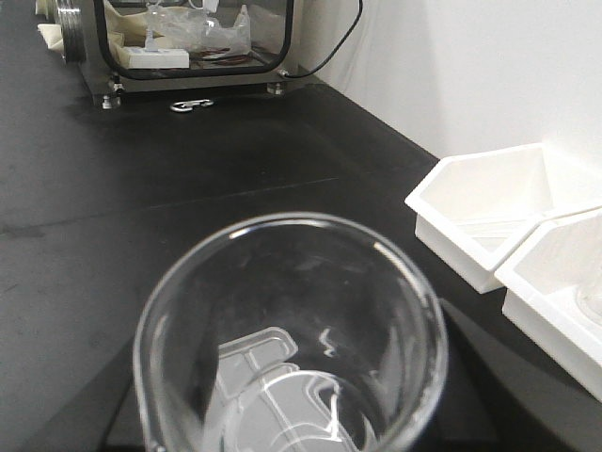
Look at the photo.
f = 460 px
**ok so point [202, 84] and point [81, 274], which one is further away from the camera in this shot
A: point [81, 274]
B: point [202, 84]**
B: point [202, 84]

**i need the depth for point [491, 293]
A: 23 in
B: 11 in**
A: 23 in

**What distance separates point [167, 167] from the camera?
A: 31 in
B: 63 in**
A: 31 in

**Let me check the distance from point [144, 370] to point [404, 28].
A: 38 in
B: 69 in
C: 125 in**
A: 38 in

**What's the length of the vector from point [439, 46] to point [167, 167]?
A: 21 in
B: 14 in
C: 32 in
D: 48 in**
A: 21 in

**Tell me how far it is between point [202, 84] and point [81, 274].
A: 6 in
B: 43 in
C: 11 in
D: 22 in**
D: 22 in

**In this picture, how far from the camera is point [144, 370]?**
4 in.

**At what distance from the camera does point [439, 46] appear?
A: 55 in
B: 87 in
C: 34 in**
C: 34 in

